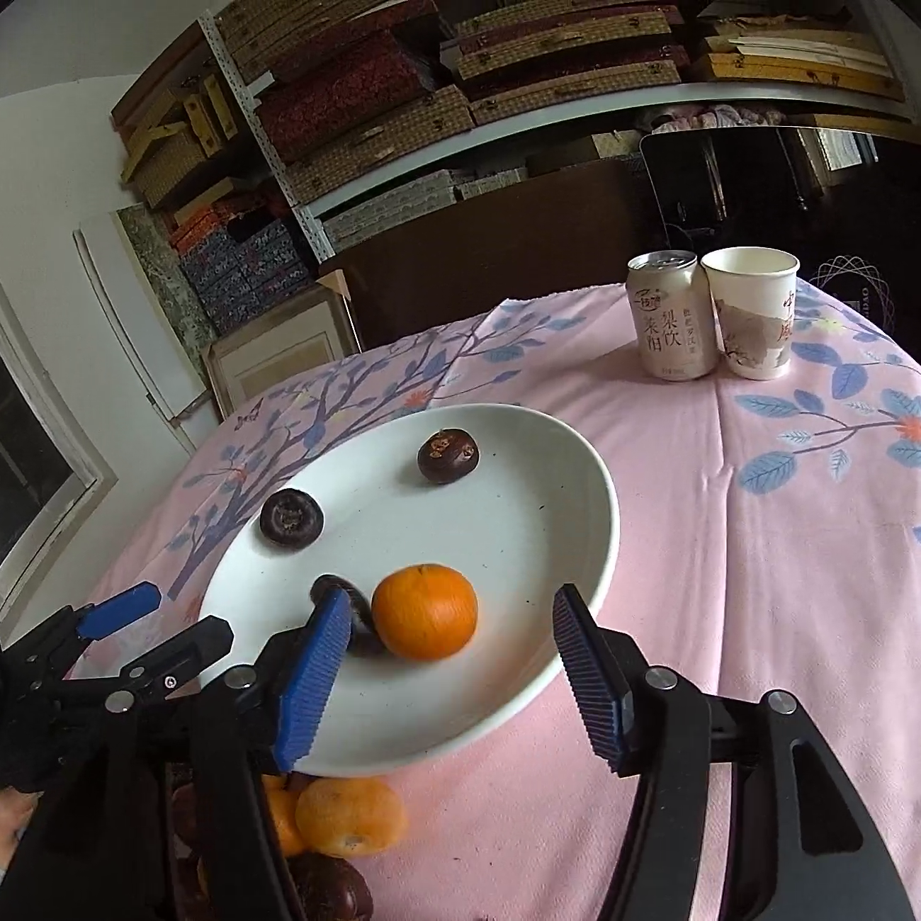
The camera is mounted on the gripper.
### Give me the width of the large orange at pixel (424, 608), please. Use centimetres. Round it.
approx. 5 centimeters

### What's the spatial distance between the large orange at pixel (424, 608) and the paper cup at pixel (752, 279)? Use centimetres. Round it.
approx. 27 centimeters

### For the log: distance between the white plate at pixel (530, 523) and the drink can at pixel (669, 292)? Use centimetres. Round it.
approx. 18 centimeters

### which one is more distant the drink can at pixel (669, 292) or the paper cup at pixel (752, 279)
the drink can

